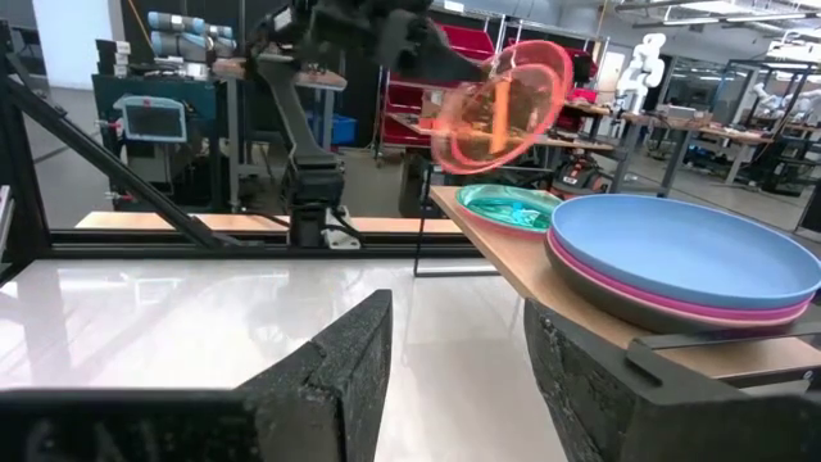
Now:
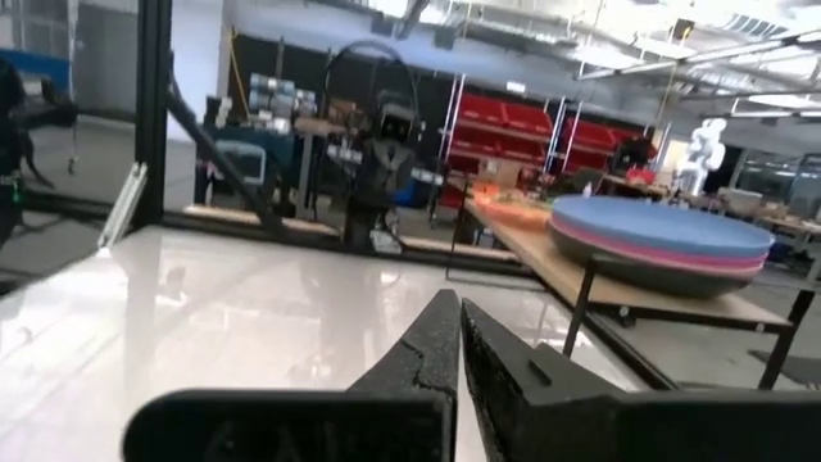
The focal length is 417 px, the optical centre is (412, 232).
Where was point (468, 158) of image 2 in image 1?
[410, 88]
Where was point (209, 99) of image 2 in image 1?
[101, 44]
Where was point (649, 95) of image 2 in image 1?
[586, 5]
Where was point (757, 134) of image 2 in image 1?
[685, 41]
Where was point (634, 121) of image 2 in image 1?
[574, 35]
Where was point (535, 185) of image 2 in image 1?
[481, 114]
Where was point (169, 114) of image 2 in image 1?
[25, 112]
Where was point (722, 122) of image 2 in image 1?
[662, 37]
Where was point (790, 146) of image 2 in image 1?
[715, 52]
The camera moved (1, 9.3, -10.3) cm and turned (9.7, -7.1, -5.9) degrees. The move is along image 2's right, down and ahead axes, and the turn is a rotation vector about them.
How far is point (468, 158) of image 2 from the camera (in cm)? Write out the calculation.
In image 1: (410, 88)
Lens distortion: small
With the camera's turn undone = (410, 88) rotated by (-9.7, 7.1, 5.9) degrees = (472, 166)
Disparity in y = 166 - 158 = 8 px, too small to triangulate
Depth by eye ~ 389.6 cm
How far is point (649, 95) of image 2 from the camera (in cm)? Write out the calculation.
In image 1: (586, 5)
Lens distortion: small
With the camera's turn undone = (586, 5) rotated by (-9.7, 7.1, 5.9) degrees = (654, 99)
Disparity in x = 654 - 649 = 5 px, too small to triangulate
Depth by eye ~ 448.9 cm
